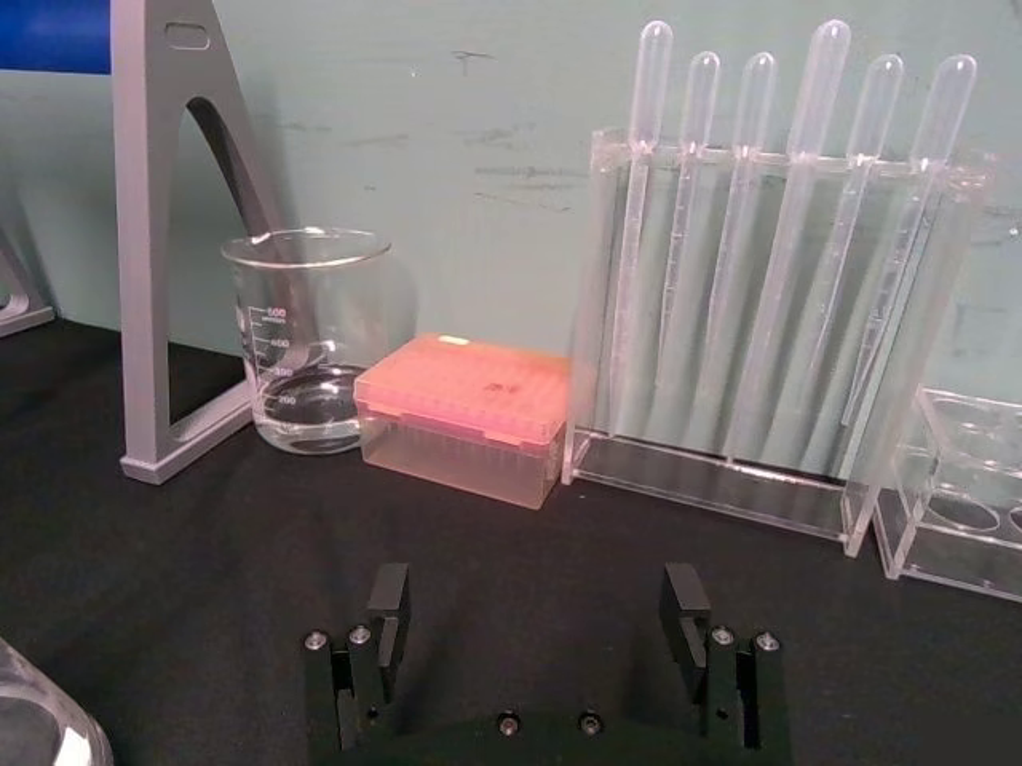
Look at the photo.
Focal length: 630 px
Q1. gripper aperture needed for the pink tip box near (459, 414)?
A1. 4.6 inches

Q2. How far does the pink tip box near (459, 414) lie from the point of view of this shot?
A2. 13.1 inches

